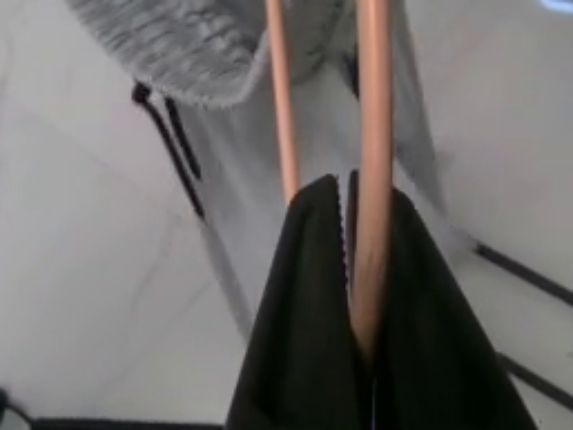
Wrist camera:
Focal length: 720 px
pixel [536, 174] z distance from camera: 4.0 ft.
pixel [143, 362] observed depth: 3.7 ft.
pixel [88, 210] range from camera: 4.2 ft.
